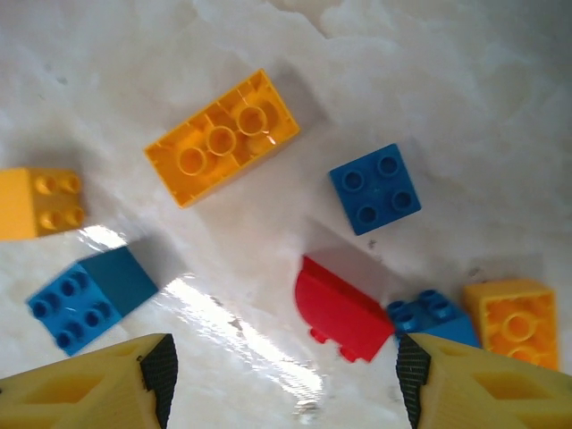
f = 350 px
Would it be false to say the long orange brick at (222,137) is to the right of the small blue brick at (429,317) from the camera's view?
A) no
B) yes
B
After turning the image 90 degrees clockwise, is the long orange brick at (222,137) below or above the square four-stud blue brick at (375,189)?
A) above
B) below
A
